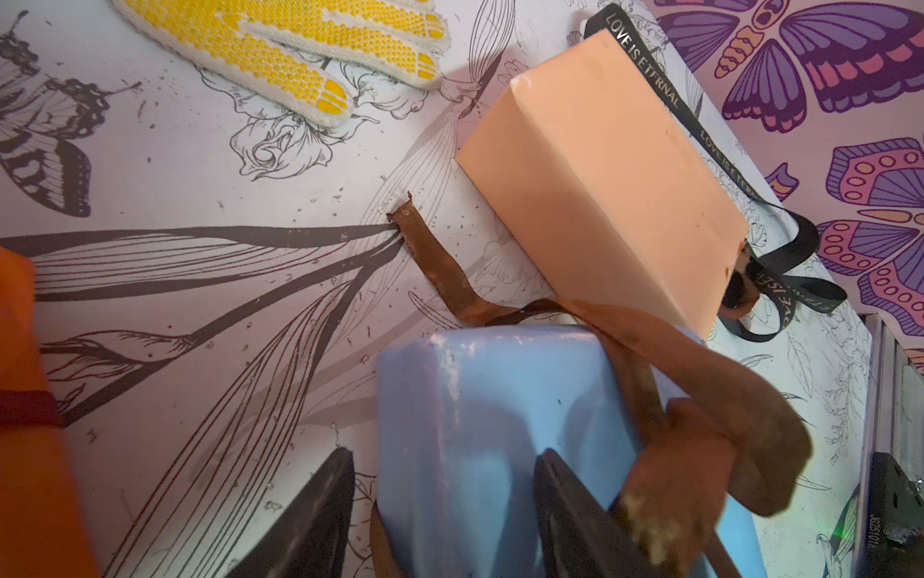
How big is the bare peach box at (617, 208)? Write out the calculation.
Actual size: about 16.5 cm
Edge pixels: (518, 76), (710, 330)
Size in the image = sqrt((710 - 518)^2 + (330 - 76)^2) = 318 px
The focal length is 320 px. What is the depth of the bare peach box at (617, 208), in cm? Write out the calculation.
Depth = focal length * actual size / size in the image = 320 * 16.5 / 318 = 16.6 cm
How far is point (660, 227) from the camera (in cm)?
18.4
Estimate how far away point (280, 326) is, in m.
0.15
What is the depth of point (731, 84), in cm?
43.1
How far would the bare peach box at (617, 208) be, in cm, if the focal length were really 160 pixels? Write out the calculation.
Depth = focal length * actual size / size in the image = 160 * 16.5 / 318 = 8.3 cm
